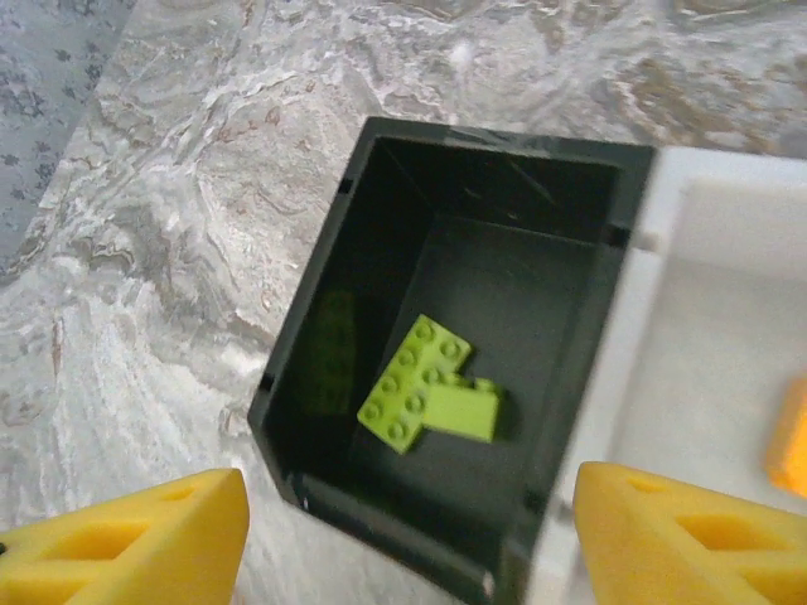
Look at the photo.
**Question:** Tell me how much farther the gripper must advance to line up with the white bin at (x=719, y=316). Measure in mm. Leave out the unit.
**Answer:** 118

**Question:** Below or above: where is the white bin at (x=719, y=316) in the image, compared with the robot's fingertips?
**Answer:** above

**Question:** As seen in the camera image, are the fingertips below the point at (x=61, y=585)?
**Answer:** no

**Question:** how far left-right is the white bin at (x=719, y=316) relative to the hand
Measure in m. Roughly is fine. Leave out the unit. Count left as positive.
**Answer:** -0.13

